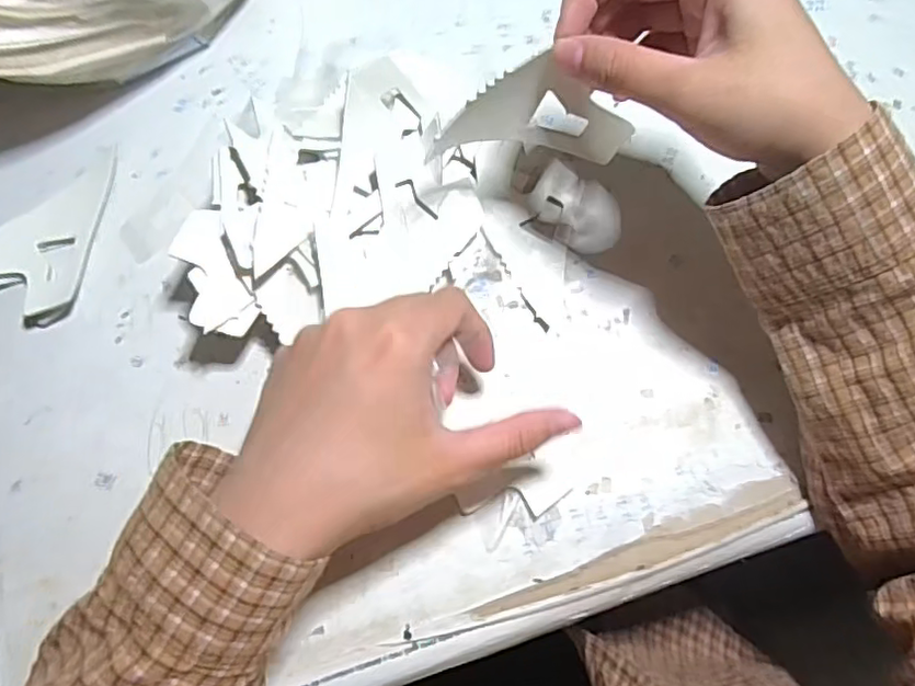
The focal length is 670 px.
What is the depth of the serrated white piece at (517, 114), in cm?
27.7
